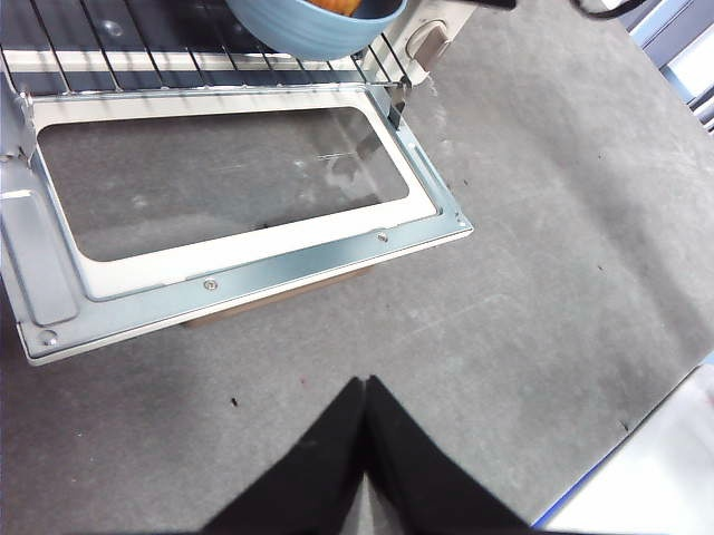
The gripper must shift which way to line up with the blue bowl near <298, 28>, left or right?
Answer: left
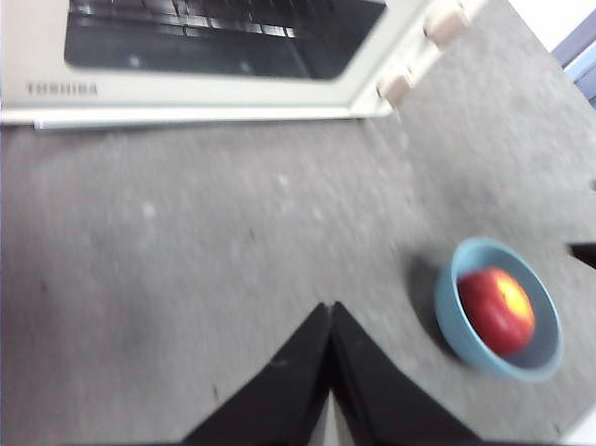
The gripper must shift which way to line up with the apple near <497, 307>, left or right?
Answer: right
